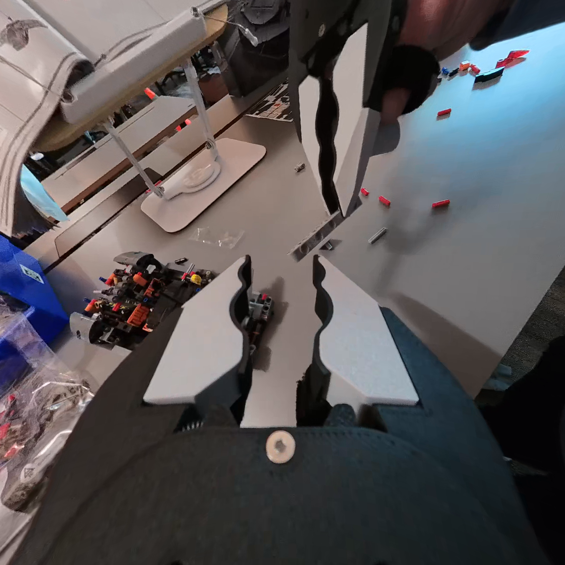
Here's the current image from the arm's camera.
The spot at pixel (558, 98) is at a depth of 27 centimetres.
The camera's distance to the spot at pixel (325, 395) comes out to 7 centimetres.
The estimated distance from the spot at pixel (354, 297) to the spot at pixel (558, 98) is 39 centimetres.
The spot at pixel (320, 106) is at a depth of 17 centimetres.
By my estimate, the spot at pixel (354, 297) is 10 centimetres from the camera.
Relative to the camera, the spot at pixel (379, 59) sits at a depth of 13 centimetres.
